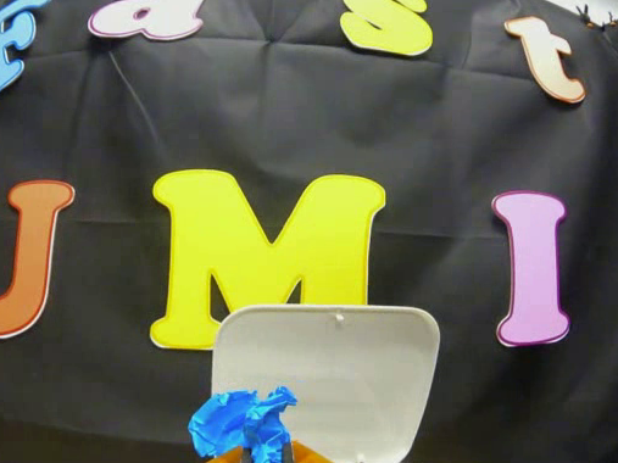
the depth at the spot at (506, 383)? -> 59.0 cm
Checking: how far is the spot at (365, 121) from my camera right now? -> 64.6 cm
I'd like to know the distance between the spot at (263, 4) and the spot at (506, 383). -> 93.3 cm
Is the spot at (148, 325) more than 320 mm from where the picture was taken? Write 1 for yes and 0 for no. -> 1
